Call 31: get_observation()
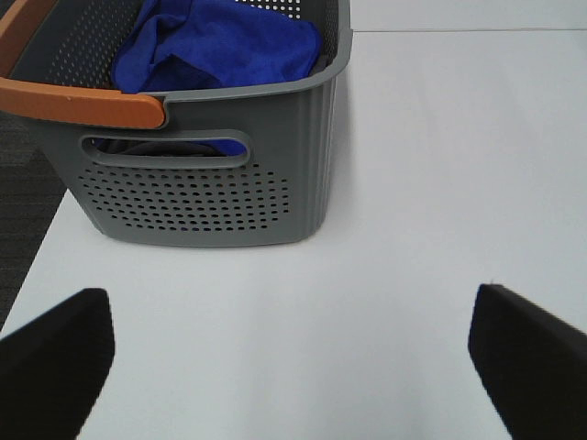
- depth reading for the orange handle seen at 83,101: 0.284 meters
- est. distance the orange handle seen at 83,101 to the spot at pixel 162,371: 0.215 meters
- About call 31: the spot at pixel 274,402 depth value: 0.345 meters
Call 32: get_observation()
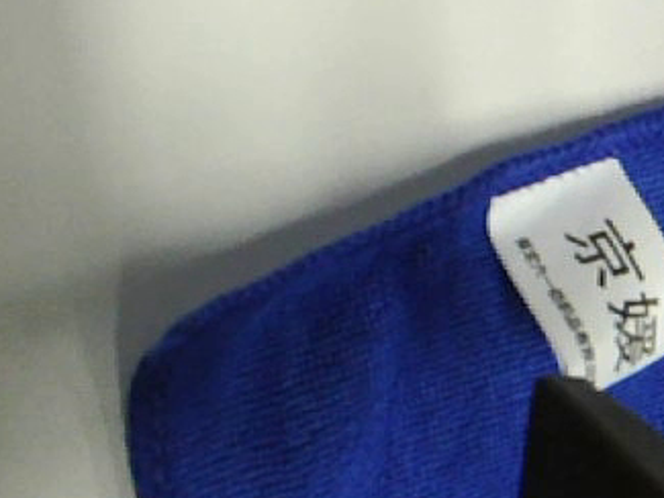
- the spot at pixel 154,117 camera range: 0.127 meters
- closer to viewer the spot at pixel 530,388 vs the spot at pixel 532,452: the spot at pixel 532,452
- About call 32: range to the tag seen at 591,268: 0.155 meters
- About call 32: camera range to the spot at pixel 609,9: 0.160 meters
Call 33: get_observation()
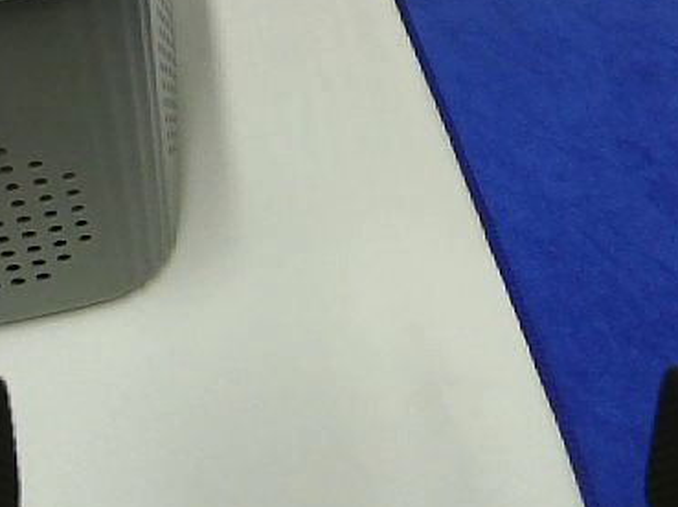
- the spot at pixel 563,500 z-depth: 0.384 meters
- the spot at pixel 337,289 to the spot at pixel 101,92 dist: 0.166 meters
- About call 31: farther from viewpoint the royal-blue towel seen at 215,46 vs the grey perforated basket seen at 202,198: the royal-blue towel
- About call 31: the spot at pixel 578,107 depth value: 0.562 meters
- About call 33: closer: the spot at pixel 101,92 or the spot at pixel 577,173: the spot at pixel 101,92
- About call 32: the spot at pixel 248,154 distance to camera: 0.134 meters
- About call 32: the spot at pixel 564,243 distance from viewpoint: 0.156 meters
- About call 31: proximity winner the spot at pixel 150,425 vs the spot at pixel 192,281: the spot at pixel 150,425
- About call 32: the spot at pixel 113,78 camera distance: 0.124 meters
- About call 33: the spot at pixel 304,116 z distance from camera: 0.512 meters
